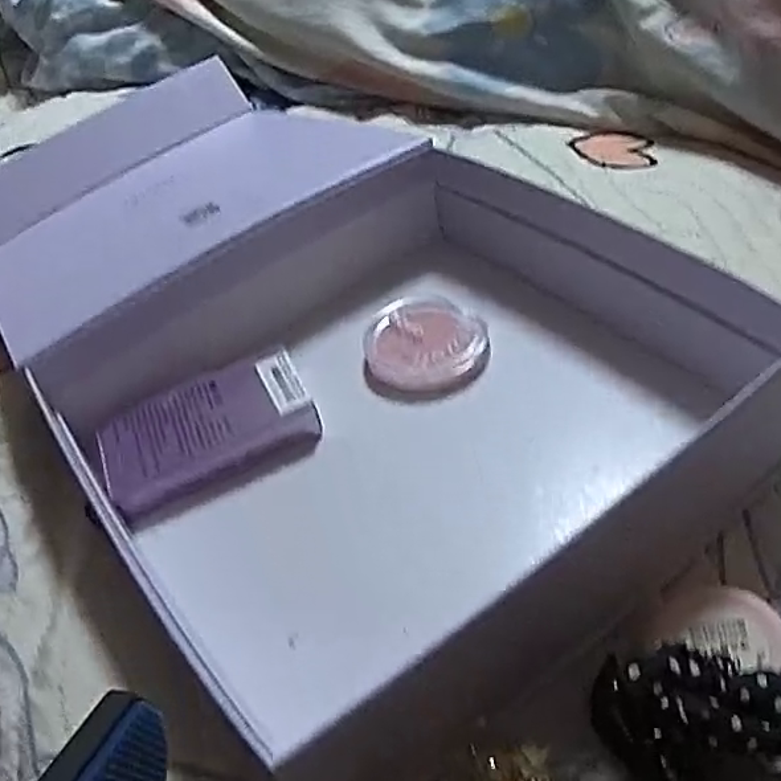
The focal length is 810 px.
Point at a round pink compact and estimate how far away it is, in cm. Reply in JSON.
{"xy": [426, 350], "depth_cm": 34.2}
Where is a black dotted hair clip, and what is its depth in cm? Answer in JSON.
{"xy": [695, 740], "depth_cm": 20.2}
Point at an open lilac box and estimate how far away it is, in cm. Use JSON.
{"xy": [749, 400], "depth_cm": 24.0}
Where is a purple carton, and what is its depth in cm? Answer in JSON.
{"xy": [208, 436], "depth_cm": 31.4}
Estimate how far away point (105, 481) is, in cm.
31.3
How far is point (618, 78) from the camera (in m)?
0.50
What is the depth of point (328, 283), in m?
0.38
